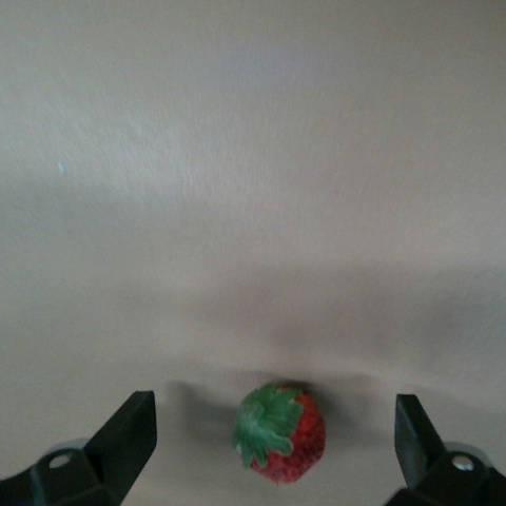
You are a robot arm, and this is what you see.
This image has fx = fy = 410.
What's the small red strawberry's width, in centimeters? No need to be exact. 3 centimetres
